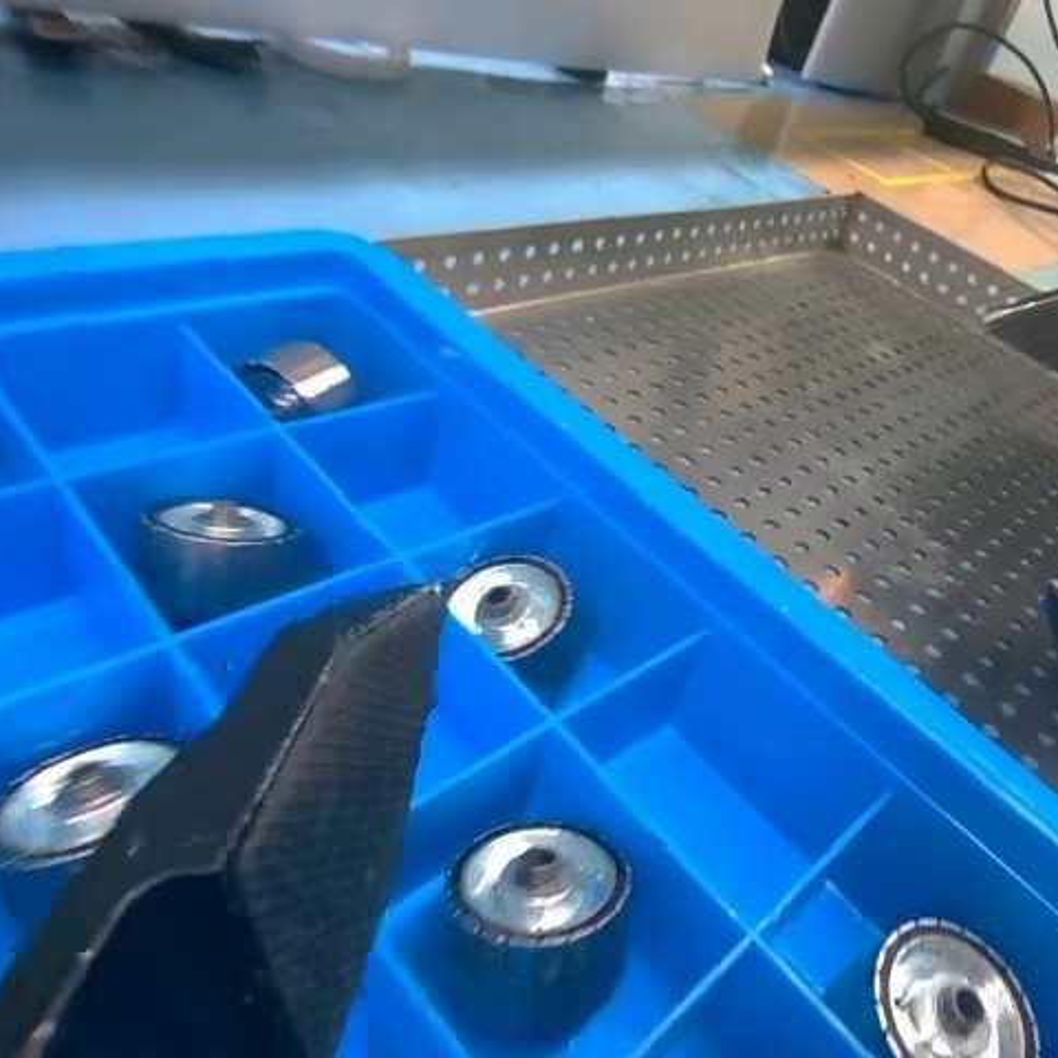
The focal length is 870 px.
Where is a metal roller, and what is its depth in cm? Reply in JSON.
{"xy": [541, 891], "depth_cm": 16.0}
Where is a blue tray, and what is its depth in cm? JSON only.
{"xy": [794, 799], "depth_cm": 20.6}
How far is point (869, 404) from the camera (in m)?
0.419
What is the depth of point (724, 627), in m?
0.210
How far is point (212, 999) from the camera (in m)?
0.060
